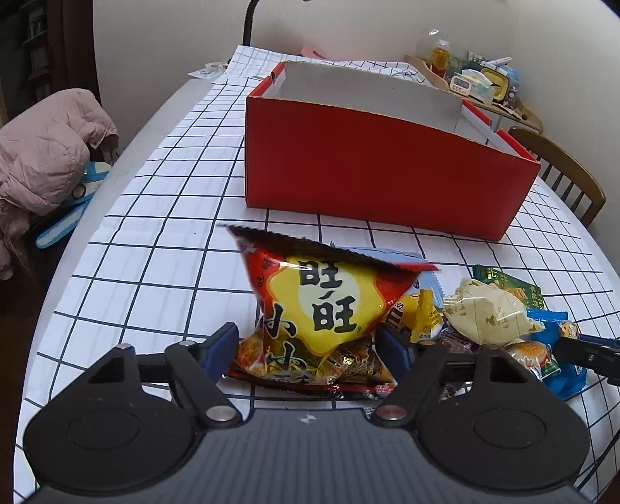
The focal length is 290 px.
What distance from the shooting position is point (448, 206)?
0.252 meters

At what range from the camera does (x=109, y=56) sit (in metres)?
0.724

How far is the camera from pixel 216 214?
258 millimetres

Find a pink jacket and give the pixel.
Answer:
(42, 151)

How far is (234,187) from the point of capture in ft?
0.955

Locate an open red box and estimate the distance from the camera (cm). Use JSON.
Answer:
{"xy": [383, 170], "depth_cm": 22.9}

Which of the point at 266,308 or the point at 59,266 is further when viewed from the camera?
the point at 59,266

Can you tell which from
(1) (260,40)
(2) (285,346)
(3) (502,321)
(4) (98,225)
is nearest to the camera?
(2) (285,346)

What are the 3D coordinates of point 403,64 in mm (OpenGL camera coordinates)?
(339, 677, -810)

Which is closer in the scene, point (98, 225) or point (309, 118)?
point (309, 118)

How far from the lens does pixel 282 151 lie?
0.731 feet

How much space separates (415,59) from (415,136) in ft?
3.280

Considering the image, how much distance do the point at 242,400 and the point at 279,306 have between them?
0.241 feet

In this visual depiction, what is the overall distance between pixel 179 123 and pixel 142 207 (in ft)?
0.771

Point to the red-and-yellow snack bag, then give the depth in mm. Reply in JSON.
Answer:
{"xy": [325, 310], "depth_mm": 122}

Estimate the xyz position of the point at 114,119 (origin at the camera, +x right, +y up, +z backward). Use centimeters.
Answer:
(-81.4, 58.8, -92.7)

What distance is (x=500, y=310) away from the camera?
15.9 centimetres

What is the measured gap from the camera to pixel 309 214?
0.890 ft

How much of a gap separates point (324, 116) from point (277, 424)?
7.89 inches

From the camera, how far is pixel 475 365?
0.082m
